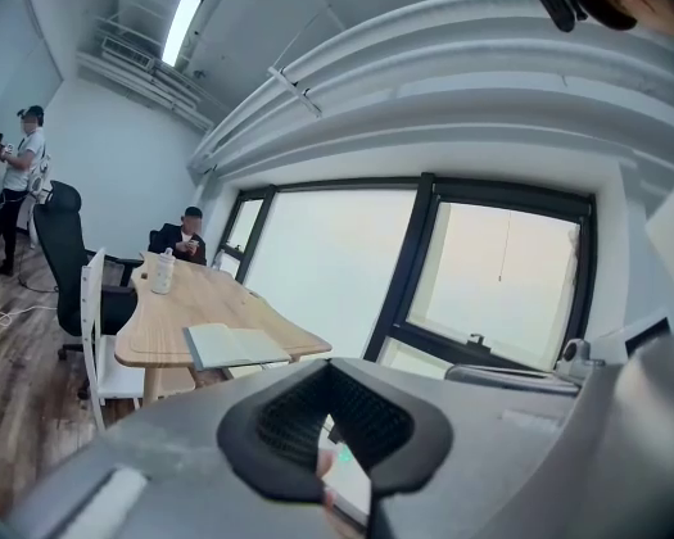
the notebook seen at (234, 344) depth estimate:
52 cm
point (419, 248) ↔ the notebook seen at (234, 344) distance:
93 cm
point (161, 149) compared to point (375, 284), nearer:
point (375, 284)
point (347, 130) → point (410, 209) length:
66 cm
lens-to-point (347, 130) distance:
107 cm
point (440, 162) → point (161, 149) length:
370 cm
